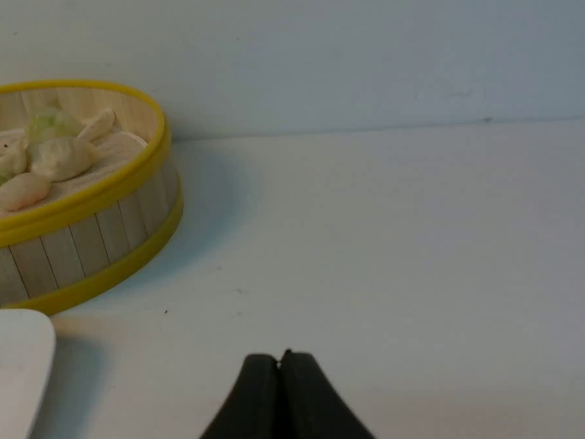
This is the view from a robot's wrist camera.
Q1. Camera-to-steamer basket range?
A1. 362 millimetres

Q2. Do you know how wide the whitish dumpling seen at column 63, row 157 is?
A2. 34 millimetres

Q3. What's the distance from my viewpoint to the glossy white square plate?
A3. 346 millimetres

